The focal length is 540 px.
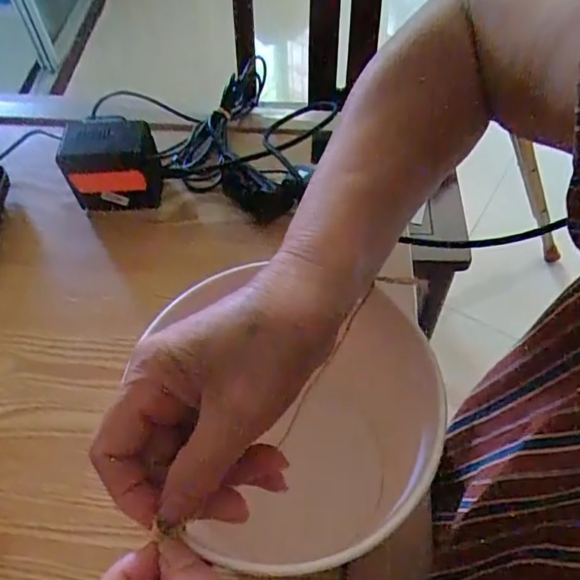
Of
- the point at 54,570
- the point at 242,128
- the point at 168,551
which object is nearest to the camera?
the point at 168,551

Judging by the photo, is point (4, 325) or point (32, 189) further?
point (32, 189)

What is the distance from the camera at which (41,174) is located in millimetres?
546

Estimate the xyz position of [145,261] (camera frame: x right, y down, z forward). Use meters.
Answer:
(-0.134, -0.026, 0.502)

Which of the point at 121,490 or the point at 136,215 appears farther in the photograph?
the point at 136,215

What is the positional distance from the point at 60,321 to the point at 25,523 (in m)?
0.16

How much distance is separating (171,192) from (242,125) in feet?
0.39

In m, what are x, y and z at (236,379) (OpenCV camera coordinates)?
(-0.023, 0.037, 0.229)

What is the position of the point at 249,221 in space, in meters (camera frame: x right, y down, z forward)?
(-0.039, -0.066, 0.519)

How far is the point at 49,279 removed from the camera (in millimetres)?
492

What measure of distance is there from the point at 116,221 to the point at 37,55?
202.4cm

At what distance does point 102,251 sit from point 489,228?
1.27 meters

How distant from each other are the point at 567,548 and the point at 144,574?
202mm

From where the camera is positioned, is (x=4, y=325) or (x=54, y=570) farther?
(x=4, y=325)

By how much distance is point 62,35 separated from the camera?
207.7cm

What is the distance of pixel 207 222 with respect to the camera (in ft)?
1.71

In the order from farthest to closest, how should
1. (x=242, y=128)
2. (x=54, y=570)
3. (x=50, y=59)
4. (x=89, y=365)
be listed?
(x=50, y=59) → (x=242, y=128) → (x=89, y=365) → (x=54, y=570)

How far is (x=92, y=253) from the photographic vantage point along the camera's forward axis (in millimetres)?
510

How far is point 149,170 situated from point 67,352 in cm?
18.4

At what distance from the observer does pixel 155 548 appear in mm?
225

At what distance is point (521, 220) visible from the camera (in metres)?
1.55

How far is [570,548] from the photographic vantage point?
26.6 centimetres

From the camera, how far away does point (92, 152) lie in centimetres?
48.5
